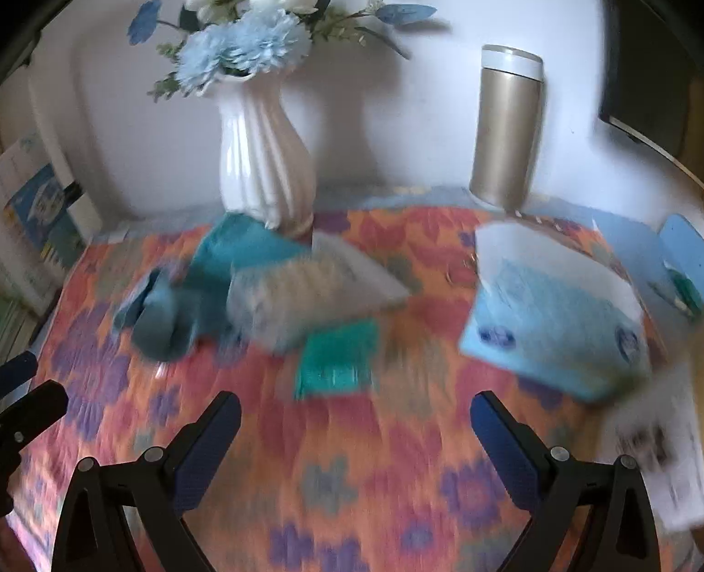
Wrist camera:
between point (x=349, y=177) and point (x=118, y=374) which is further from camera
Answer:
point (x=349, y=177)
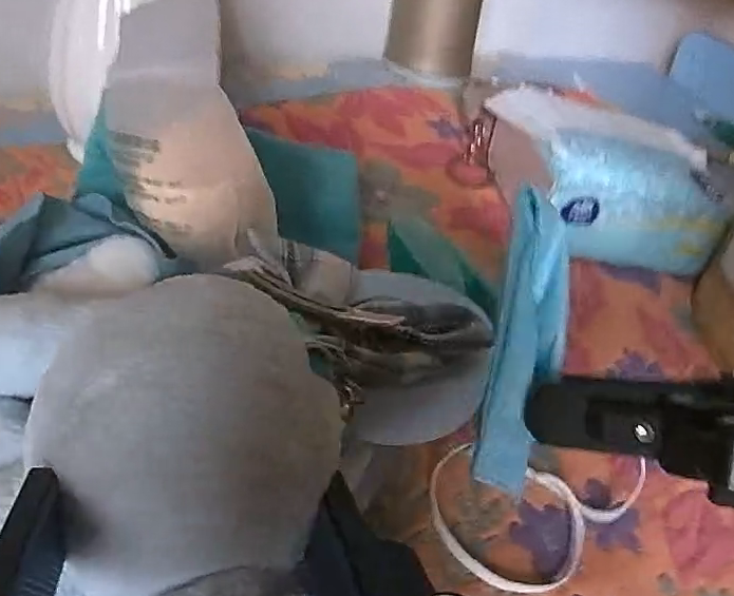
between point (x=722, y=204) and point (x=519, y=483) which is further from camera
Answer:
point (x=722, y=204)
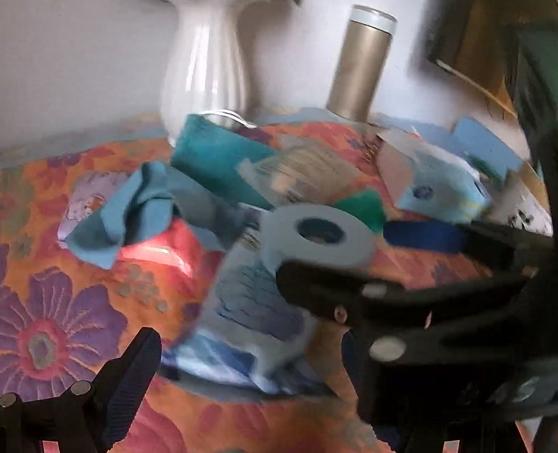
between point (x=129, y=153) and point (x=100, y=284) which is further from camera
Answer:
point (x=129, y=153)
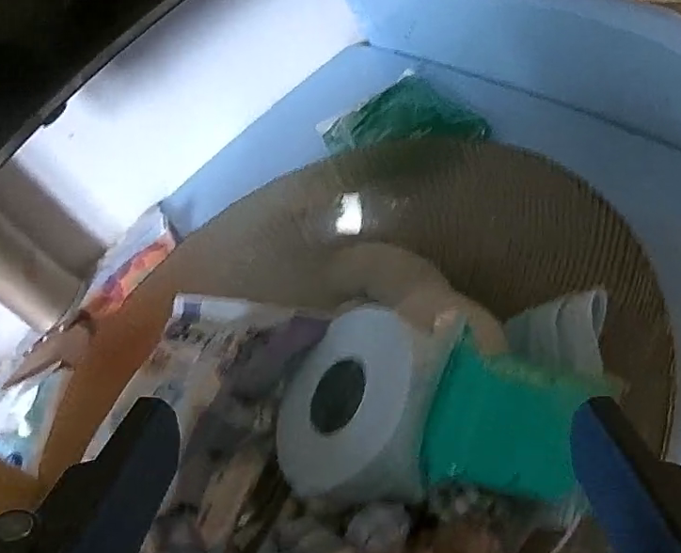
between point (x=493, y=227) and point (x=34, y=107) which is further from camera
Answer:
point (x=34, y=107)
